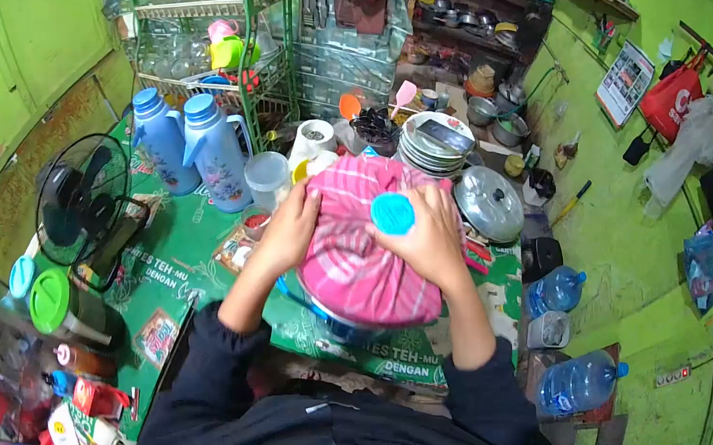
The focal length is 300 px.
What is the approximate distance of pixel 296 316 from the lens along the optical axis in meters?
0.690

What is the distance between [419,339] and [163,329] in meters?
0.658

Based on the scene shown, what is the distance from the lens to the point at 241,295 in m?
0.326

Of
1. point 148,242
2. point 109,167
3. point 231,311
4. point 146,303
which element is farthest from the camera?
point 148,242

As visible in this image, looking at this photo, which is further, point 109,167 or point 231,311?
point 109,167

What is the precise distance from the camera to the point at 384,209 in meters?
0.380

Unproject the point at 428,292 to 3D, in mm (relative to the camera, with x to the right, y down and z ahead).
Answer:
(92, 89, 361)

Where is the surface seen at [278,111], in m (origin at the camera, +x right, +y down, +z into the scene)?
(-0.271, -0.388, 0.956)

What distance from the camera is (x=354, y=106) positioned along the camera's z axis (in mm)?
873

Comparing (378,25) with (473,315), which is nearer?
(473,315)

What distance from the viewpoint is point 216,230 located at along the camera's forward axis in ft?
2.605

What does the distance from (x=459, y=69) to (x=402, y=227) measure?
10.273 feet

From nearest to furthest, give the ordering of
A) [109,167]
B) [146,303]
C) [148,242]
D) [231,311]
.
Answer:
[231,311] → [109,167] → [146,303] → [148,242]

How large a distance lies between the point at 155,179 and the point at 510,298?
4.034 ft

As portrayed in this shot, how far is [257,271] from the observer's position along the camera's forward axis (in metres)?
0.333

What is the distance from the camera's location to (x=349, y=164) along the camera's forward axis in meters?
0.439

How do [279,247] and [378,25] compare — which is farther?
[378,25]

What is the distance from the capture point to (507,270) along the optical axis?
0.822 metres

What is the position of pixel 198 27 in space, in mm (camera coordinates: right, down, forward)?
(-548, -691, 764)

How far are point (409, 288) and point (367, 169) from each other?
17.8 centimetres

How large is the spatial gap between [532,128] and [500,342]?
254.2 centimetres

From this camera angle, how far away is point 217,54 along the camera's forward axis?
1.990 feet

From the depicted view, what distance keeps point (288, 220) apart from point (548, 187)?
7.122 ft
